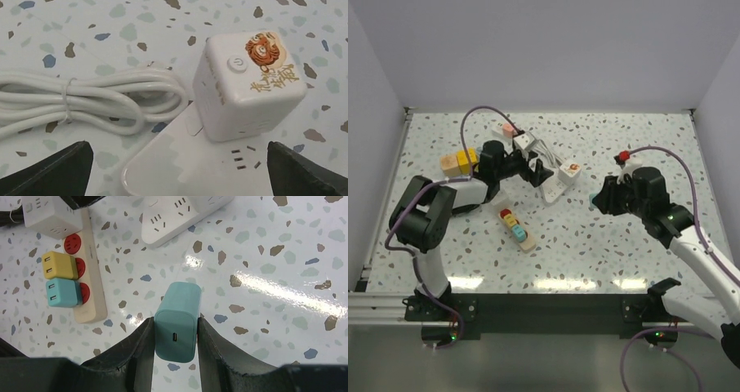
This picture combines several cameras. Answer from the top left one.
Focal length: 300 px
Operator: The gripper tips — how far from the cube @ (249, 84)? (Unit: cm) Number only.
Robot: 6.2
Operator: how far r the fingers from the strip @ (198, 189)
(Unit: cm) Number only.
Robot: 6.8
